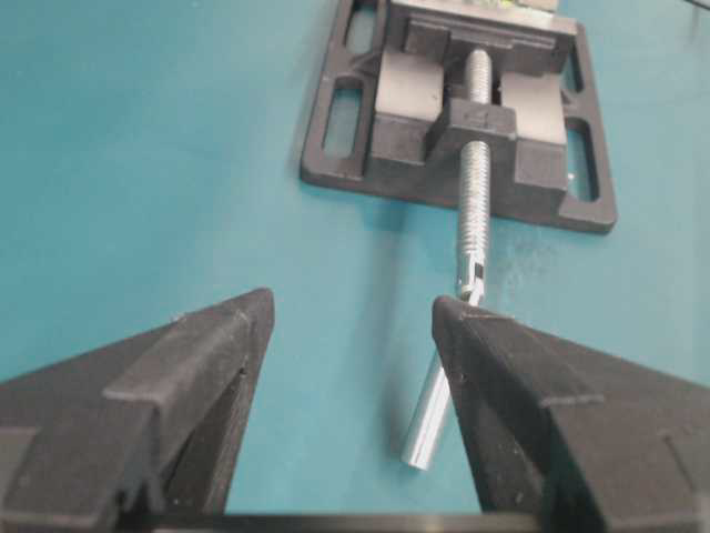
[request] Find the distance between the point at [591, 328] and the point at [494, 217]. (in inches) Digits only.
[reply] 2.8
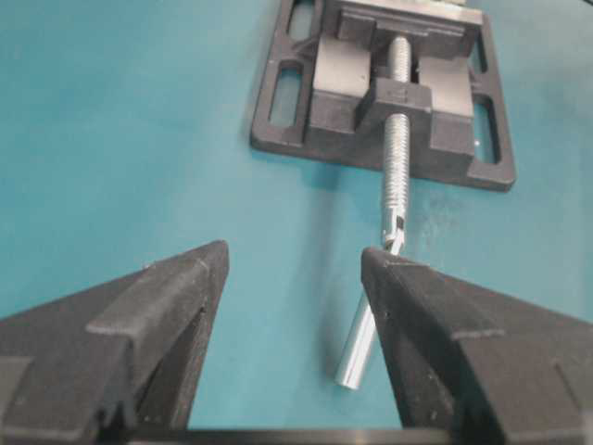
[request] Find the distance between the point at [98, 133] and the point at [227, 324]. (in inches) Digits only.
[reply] 5.6
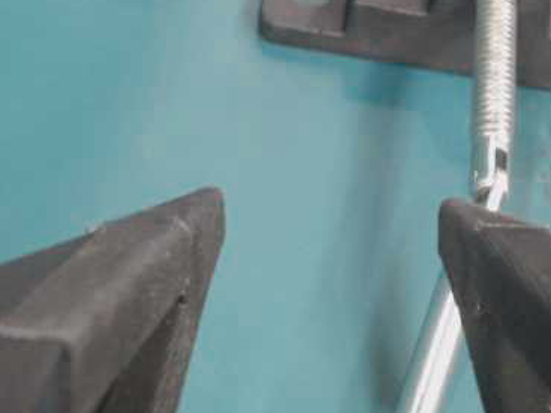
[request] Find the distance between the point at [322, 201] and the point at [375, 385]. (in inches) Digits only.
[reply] 2.5
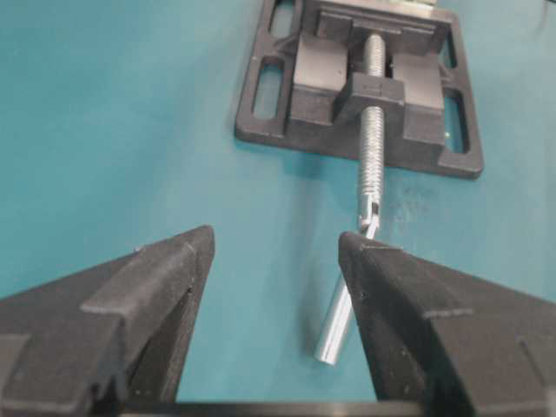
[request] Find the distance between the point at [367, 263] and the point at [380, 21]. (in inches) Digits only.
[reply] 11.2
